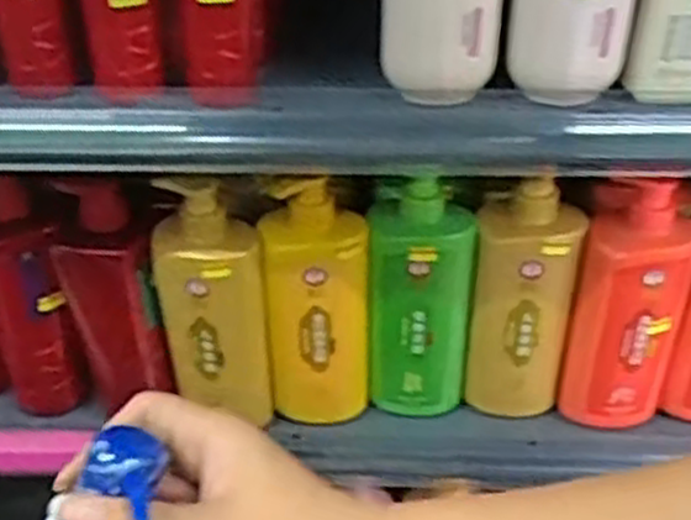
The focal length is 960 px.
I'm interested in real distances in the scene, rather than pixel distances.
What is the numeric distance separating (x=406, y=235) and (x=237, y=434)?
0.369 metres

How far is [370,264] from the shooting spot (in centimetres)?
75.8

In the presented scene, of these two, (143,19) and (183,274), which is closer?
(143,19)

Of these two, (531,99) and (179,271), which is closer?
(531,99)

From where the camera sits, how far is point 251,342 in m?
0.784

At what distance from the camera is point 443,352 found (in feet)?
2.683

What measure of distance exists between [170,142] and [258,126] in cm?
6.1

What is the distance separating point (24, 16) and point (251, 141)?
6.50 inches

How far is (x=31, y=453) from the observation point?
2.303 ft

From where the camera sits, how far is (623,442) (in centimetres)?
84.0

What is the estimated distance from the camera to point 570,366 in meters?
0.823

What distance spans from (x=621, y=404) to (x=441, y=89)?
0.358 meters

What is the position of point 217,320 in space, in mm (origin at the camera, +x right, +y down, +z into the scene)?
(-103, 49, 769)

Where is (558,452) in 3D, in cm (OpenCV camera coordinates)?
(18.8, 17.0, 84.7)

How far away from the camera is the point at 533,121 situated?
649 millimetres

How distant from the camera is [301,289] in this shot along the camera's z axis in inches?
30.27

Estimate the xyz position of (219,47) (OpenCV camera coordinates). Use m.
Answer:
(-0.081, -0.136, 0.621)

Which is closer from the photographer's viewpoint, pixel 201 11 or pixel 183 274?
pixel 201 11

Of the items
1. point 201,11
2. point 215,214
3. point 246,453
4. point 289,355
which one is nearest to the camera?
point 246,453

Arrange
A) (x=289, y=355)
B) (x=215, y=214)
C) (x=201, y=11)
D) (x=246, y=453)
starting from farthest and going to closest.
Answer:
(x=289, y=355) → (x=215, y=214) → (x=201, y=11) → (x=246, y=453)

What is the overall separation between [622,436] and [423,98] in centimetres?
38.3

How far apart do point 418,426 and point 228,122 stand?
0.350m

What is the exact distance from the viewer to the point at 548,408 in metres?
0.853
